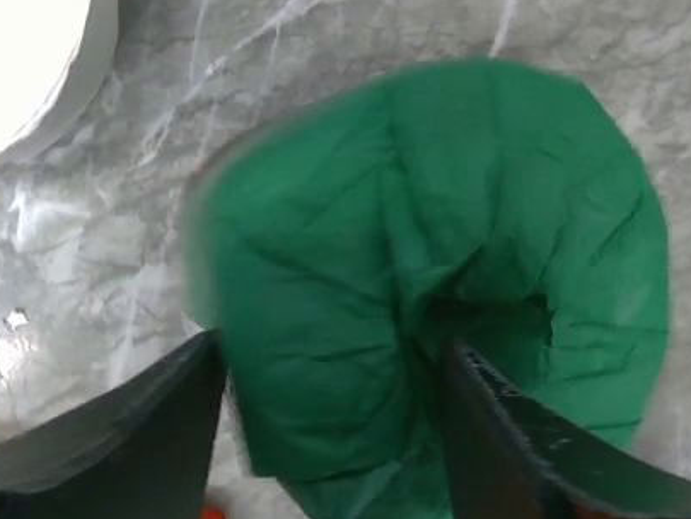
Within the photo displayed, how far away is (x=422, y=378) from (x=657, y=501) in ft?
0.284

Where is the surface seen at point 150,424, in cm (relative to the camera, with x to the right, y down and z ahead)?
(-2.8, 2.4, 9.7)

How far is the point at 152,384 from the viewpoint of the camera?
10.9cm

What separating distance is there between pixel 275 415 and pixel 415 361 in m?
0.032

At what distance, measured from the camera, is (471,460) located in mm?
107

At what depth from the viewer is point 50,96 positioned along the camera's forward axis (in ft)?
0.396

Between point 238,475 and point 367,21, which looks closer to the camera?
point 367,21

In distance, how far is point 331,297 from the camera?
133mm

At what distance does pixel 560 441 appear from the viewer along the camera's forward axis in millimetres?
86

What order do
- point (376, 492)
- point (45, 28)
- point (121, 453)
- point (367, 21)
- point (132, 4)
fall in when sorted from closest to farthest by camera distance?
point (121, 453) → point (45, 28) → point (376, 492) → point (132, 4) → point (367, 21)

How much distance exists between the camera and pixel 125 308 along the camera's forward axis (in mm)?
233

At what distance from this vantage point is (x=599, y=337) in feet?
0.499

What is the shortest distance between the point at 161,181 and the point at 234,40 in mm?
53

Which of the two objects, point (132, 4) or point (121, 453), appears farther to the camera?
point (132, 4)

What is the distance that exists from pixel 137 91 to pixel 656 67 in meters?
0.202

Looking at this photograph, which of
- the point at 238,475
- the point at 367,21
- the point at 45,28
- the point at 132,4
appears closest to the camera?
the point at 45,28

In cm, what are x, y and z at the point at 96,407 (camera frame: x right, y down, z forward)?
(-3.7, 2.2, 9.9)

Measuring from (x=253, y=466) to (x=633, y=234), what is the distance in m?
0.098

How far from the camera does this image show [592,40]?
0.259 metres

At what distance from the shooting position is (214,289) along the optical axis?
0.437 ft

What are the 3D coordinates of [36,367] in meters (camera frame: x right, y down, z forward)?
(-0.106, 0.037, 0.229)

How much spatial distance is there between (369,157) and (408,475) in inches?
2.73

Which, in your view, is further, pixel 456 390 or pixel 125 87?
pixel 125 87
